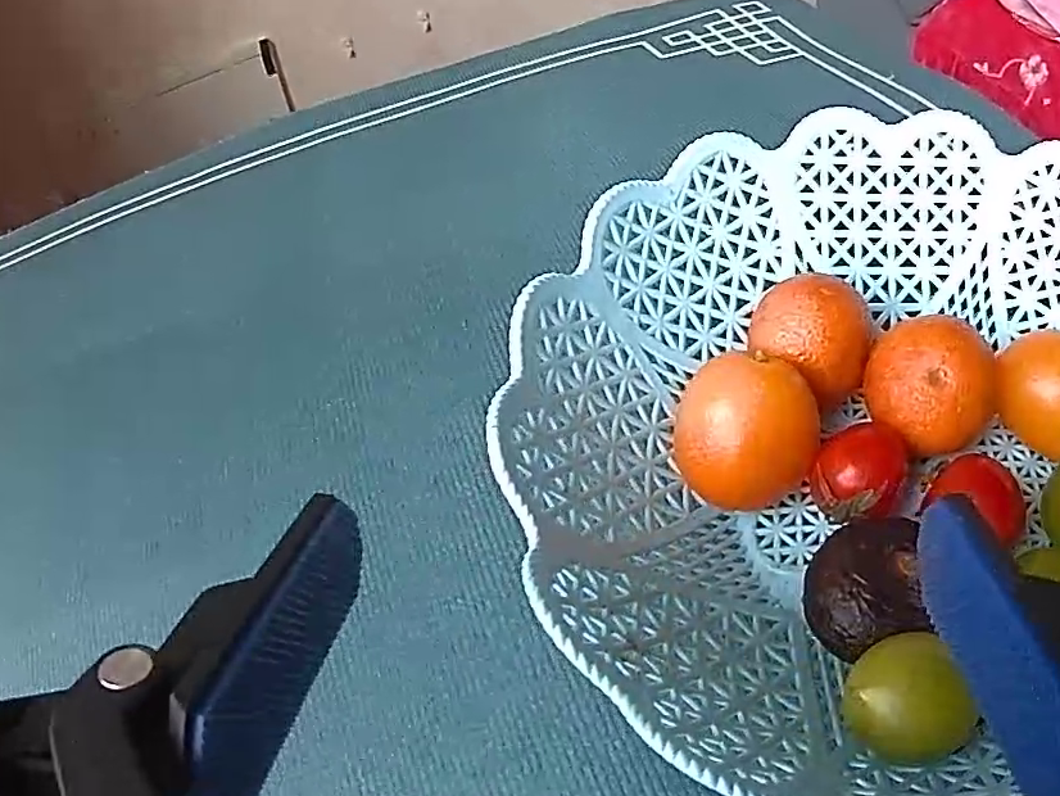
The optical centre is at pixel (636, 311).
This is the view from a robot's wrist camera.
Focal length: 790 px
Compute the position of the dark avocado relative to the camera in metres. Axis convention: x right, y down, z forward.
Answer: 0.051, 0.064, 0.158
